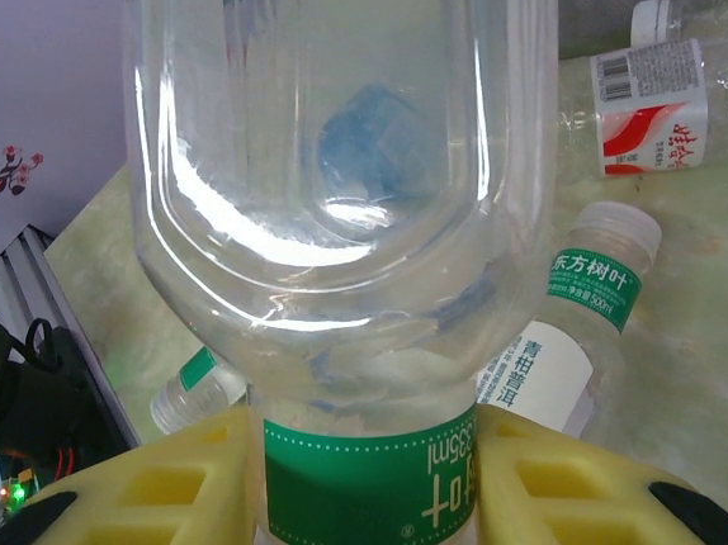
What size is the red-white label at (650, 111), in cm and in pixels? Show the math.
Physical size ≈ 6.5 cm
Edge pixels: (644, 47), (657, 170)
Size in the image = √((657 - 644)² + (170 - 47)²) = 124 px
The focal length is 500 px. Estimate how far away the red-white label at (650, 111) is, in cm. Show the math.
Depth = focal length × physical size / size in the image = 500 × 6.5 / 124 = 26.2 cm
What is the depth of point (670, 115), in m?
0.240
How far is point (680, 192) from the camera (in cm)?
27.3
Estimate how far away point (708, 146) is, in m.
0.248
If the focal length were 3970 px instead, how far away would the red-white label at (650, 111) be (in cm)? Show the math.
Depth = focal length × physical size / size in the image = 3970 × 6.5 / 124 = 208.1 cm
